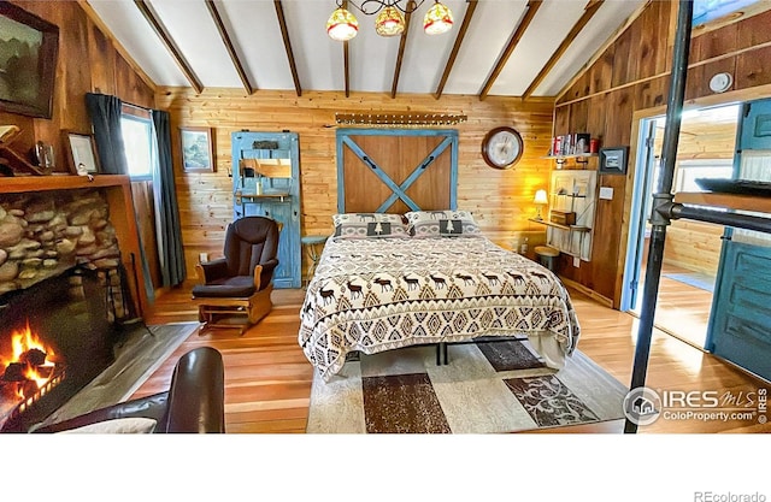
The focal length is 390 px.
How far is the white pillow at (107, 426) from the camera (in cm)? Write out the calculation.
Edges: (59, 432), (152, 431)
Real size ~ 25.2 cm
Size in the image = sqrt((152 - 59)**2 + (432 - 431)**2) = 93 px
Depth = focal length * real size / size in the image = 390 * 25.2 / 93 = 105.7 cm
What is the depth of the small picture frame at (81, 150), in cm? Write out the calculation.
Edges: (78, 133), (86, 174)
Real size ~ 36.1 cm
Size in the image = sqrt((86 - 78)**2 + (174 - 133)**2) = 42 px
Depth = focal length * real size / size in the image = 390 * 36.1 / 42 = 335.2 cm
